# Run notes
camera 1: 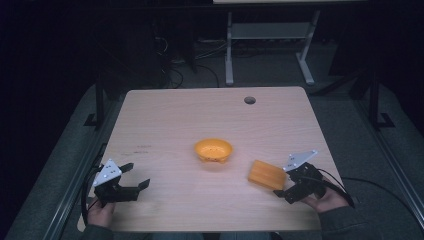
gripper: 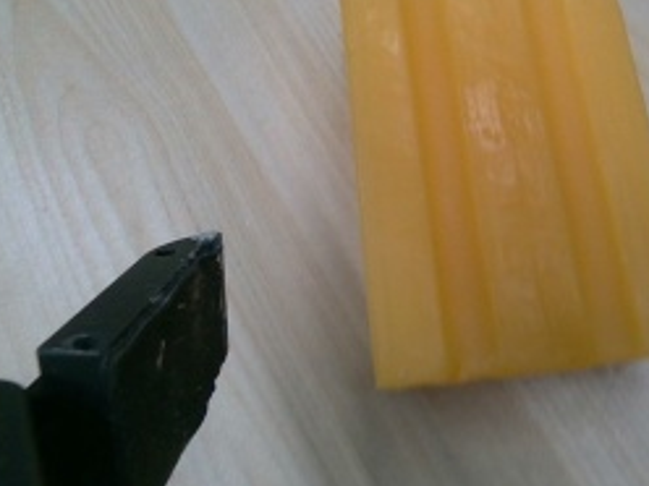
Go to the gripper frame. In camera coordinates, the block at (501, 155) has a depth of 12.8 centimetres.
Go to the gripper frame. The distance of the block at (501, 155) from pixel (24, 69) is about 14.2 centimetres.
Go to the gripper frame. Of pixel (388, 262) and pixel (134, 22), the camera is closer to pixel (388, 262).
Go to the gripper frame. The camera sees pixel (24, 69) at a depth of 17.7 centimetres.
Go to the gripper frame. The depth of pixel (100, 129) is 17.0 centimetres.
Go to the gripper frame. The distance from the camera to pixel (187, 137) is 16.7 centimetres.
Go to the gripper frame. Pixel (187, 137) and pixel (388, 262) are 7.6 centimetres apart.
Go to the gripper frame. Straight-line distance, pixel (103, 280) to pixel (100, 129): 4.5 centimetres.
